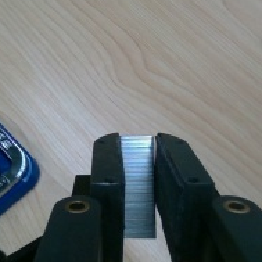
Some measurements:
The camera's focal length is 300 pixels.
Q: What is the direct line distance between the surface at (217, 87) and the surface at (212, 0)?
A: around 102 mm
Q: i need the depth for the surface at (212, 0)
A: around 286 mm
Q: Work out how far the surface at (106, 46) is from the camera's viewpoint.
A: around 253 mm
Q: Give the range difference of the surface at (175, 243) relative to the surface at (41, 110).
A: around -141 mm
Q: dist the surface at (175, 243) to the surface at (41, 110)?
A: around 167 mm
